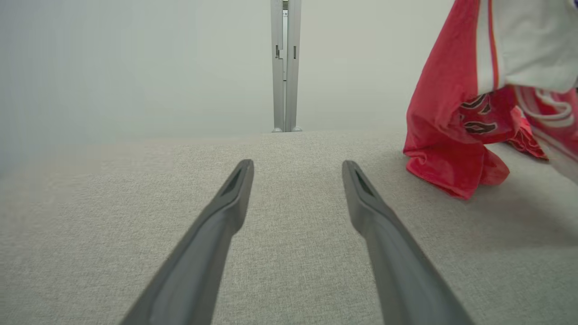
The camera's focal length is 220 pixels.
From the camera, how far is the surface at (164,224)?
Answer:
Roughly 23.8 centimeters
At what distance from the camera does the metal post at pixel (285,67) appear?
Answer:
Roughly 68.4 centimeters
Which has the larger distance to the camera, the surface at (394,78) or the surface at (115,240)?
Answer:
The surface at (394,78)
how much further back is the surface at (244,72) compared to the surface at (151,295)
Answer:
Roughly 62.2 centimeters
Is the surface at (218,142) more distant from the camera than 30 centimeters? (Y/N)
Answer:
Y
